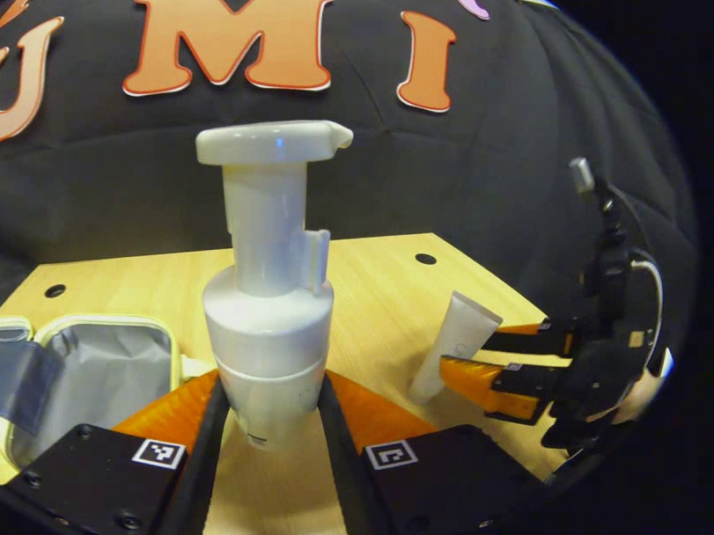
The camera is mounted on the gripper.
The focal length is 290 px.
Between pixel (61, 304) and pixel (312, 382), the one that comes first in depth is pixel (312, 382).
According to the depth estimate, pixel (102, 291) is 39.5 centimetres from the camera.
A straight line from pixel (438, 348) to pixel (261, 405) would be 22.1 centimetres long.
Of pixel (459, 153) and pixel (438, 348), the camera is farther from pixel (459, 153).
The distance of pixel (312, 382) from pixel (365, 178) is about 58.5 centimetres.
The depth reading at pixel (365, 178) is 61.6 centimetres.
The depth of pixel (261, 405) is 9.9 centimetres.
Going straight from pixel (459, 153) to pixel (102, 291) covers 93.7 centimetres.
